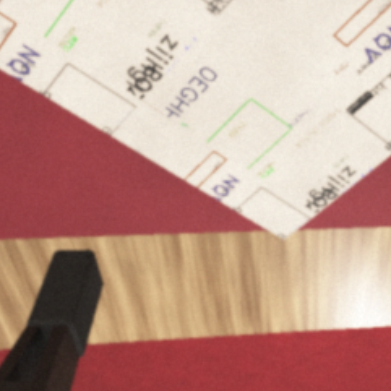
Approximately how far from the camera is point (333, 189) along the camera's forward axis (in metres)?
0.204

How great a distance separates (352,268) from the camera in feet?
1.104

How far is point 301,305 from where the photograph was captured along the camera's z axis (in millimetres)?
363

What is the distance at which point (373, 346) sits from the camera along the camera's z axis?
1571 mm

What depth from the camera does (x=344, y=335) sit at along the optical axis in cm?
154.0

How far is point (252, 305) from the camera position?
365mm
